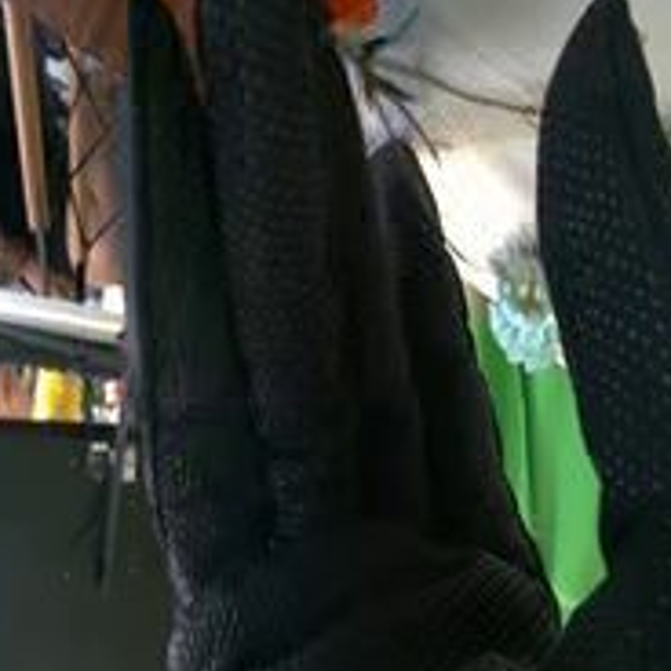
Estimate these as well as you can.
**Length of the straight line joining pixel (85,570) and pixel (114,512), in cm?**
approx 6.5 cm

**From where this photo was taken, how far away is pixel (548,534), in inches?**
Around 49.1 in.

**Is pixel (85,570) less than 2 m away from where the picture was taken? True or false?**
true

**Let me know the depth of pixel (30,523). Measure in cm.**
66.1 cm, roughly.

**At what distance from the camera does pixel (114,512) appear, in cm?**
Pixel (114,512) sits about 72.1 cm away.

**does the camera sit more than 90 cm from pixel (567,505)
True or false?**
true

